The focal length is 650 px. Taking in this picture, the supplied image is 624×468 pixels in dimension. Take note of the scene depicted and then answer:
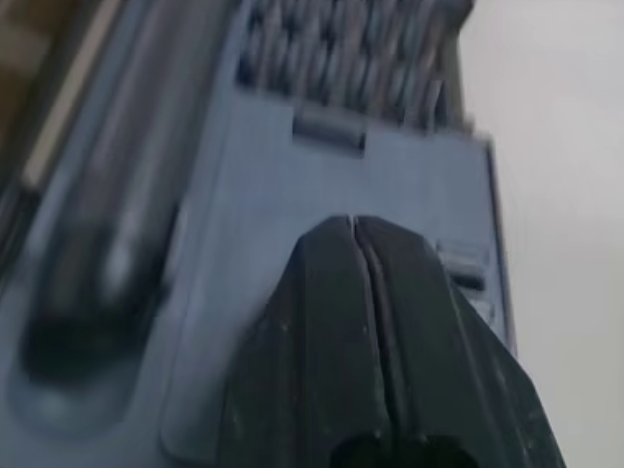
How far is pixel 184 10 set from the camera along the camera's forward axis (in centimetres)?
11.7

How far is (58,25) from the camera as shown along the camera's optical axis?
0.394 feet

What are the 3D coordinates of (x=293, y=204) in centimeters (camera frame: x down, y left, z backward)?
(-0.5, 0.3, -10.5)

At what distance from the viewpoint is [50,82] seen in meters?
0.112

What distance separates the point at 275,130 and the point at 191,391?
49mm

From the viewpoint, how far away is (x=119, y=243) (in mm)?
90

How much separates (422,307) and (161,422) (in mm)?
36

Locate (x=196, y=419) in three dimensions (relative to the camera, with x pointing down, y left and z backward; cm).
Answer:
(2.3, 1.4, -8.2)

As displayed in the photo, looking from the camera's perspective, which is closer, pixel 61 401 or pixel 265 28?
pixel 61 401

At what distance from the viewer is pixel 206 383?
0.277 ft

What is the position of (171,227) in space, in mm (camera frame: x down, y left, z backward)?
(-1, 21, -96)

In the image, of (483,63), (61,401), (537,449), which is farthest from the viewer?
(483,63)

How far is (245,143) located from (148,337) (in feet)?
0.125

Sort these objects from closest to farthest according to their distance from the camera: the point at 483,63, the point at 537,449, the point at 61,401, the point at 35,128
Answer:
the point at 537,449 → the point at 61,401 → the point at 35,128 → the point at 483,63

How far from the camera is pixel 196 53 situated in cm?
11.3

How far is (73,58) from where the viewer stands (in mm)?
116

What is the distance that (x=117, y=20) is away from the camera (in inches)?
4.46

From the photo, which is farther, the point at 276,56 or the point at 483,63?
the point at 483,63

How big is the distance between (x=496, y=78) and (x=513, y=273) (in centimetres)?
5.4

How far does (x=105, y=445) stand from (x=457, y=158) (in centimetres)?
7.8

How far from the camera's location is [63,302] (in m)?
0.085

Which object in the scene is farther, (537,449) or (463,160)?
(463,160)

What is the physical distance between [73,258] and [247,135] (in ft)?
0.122
